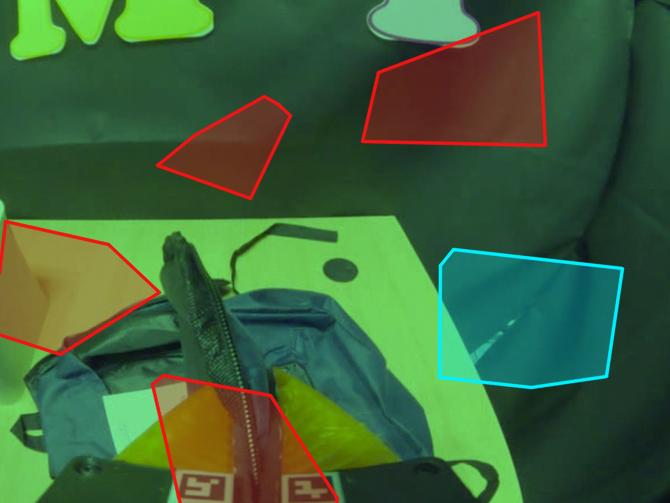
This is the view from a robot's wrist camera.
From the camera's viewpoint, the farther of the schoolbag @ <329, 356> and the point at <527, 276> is the point at <527, 276>.
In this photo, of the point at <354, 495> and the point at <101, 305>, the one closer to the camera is the point at <354, 495>.
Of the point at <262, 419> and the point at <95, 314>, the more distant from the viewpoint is the point at <95, 314>.
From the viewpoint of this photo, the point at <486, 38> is 468 millimetres away.
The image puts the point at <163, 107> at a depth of 488 millimetres.
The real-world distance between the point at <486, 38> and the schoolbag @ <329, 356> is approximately 564 millimetres.
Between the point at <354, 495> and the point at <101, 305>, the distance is 535 millimetres.
